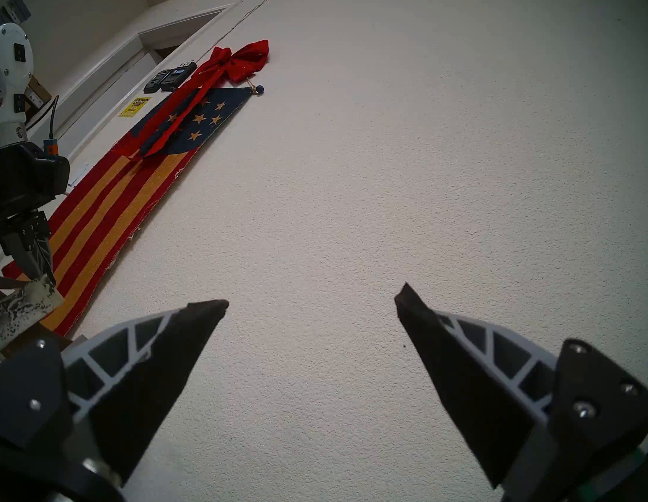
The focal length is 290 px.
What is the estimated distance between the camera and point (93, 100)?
55.37 inches

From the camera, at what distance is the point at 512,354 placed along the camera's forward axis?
73 millimetres

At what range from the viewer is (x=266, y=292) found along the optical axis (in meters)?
0.41

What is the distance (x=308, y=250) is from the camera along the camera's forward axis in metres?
0.42

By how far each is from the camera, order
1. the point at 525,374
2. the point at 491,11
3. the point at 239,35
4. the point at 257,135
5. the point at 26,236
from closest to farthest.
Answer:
the point at 525,374, the point at 26,236, the point at 257,135, the point at 491,11, the point at 239,35

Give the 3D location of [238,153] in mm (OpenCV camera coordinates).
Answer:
(-177, -203, 576)

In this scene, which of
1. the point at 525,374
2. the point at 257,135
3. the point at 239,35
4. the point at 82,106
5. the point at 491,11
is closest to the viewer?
the point at 525,374

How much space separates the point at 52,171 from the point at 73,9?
8.245 feet

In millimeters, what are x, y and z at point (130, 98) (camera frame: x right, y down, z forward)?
(-705, -553, 903)

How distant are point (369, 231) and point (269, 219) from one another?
165mm

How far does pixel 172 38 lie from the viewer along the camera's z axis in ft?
4.73

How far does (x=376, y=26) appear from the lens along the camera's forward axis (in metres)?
0.72

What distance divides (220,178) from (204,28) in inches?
41.40

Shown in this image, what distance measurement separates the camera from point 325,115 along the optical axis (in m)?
0.57

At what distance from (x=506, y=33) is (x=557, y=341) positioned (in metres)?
0.72

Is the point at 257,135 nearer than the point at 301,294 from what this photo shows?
No

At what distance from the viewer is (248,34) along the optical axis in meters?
0.92

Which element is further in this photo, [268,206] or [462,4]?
[462,4]

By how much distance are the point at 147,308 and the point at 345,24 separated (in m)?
0.92

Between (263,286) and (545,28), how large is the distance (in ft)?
2.98

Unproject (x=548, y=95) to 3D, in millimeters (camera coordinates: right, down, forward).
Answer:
(423, -283, 458)

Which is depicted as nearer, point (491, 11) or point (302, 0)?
point (491, 11)

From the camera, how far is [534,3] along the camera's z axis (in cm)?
63.7
